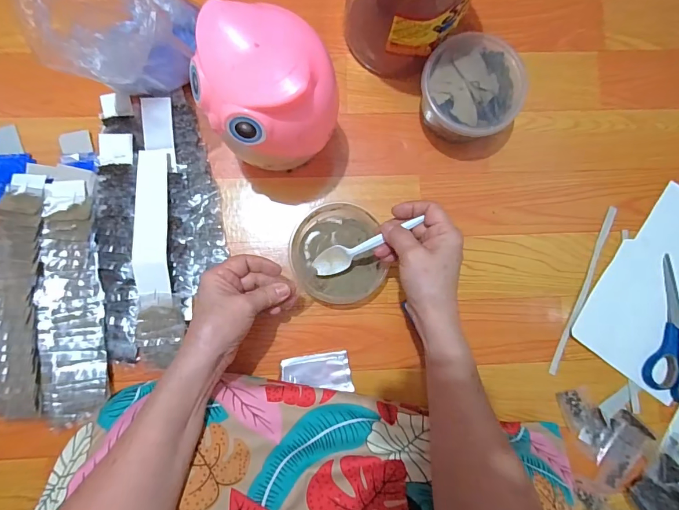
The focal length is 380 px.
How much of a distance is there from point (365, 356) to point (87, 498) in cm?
29.1

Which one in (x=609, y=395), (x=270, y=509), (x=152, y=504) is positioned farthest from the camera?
(x=609, y=395)

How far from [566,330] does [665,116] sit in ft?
1.01

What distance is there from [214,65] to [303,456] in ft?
1.21

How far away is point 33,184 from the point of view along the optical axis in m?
0.44

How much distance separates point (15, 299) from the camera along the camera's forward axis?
41.0 cm

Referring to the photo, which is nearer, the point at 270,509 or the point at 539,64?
the point at 270,509

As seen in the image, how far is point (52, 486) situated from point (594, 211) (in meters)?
0.66

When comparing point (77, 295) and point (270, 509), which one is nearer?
point (270, 509)

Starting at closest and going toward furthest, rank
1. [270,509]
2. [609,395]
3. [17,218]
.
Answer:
[270,509], [17,218], [609,395]

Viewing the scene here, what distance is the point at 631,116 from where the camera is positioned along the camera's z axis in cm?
49.3

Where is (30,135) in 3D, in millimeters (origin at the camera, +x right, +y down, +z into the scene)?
(-398, -154, 489)

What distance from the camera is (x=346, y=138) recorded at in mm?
484

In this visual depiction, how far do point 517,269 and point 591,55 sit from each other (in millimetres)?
306

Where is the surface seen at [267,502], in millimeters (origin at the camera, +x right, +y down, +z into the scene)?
(-68, 234, 360)

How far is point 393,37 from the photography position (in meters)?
0.41

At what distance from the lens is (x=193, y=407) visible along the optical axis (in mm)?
333

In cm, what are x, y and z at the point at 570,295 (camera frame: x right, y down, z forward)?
(29.0, 5.1, 47.6)

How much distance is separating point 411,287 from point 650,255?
1.209 feet

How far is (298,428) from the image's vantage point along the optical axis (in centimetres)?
38.7

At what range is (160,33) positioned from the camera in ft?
1.14

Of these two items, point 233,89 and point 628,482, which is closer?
point 233,89

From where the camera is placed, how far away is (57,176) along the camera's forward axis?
44.2 centimetres
